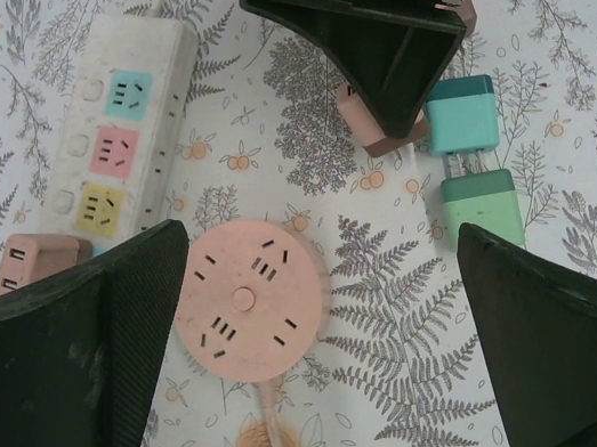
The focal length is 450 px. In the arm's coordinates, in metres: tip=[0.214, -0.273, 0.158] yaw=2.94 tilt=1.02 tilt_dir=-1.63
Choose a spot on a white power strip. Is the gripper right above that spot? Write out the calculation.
White power strip: at (106, 188)
Going straight down, the gripper lands at: (375, 233)
Error right in the image ≈ -0.182 m
Error up in the image ≈ 0.031 m
Image right, in the arm's axes = (cos(yaw), sin(yaw)) = (cos(2.94), sin(2.94)) = (-0.980, 0.200)
Image up, in the arm's axes = (-sin(yaw), cos(yaw)) = (-0.200, -0.980)
Move = error right × image right + error up × image up = -0.182 × (-0.980, 0.200) + 0.031 × (-0.200, -0.980) = (0.172, -0.067) m
Goal = tip + move = (0.214, -0.273) + (0.172, -0.067) = (0.386, -0.340) m
Distance to move = √(0.172² + (-0.067)²) = 0.185 m
Lined up (within 0.02 m)? 0.185 ≥ 0.02, so no
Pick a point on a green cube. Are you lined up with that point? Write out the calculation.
Green cube: at (482, 197)
Going straight down, the gripper lands at: (375, 233)
Error right in the image ≈ 0.066 m
Error up in the image ≈ 0.021 m
Image right, in the arm's axes = (cos(yaw), sin(yaw)) = (cos(2.94), sin(2.94)) = (-0.980, 0.200)
Image up, in the arm's axes = (-sin(yaw), cos(yaw)) = (-0.200, -0.980)
Move = error right × image right + error up × image up = 0.066 × (-0.980, 0.200) + 0.021 × (-0.200, -0.980) = (-0.069, -0.007) m
Goal = tip + move = (0.214, -0.273) + (-0.069, -0.007) = (0.145, -0.280) m
Distance to move = √((-0.069)² + (-0.007)²) = 0.069 m
Lined up (within 0.02 m)? 0.069 ≥ 0.02, so no
